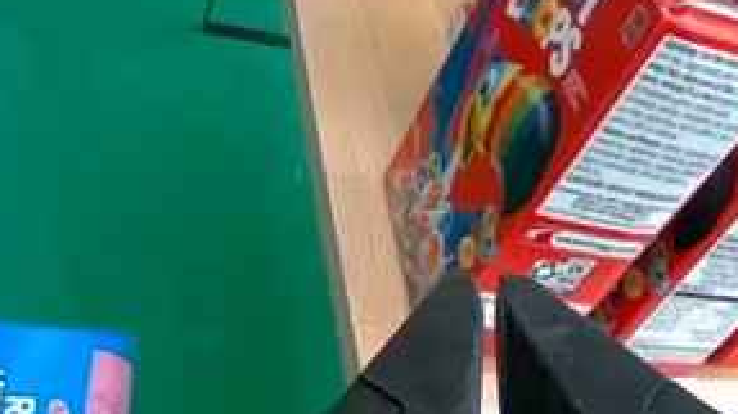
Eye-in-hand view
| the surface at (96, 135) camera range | 45.7 centimeters |
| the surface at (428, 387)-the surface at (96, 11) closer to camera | The surface at (428, 387) |
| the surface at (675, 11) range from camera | 16.2 centimeters |
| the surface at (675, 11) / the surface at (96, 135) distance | 36.0 centimeters |
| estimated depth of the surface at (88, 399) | 21.9 centimeters |
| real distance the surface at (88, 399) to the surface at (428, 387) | 16.6 centimeters |
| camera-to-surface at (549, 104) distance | 19.4 centimeters |
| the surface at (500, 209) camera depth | 20.7 centimeters |
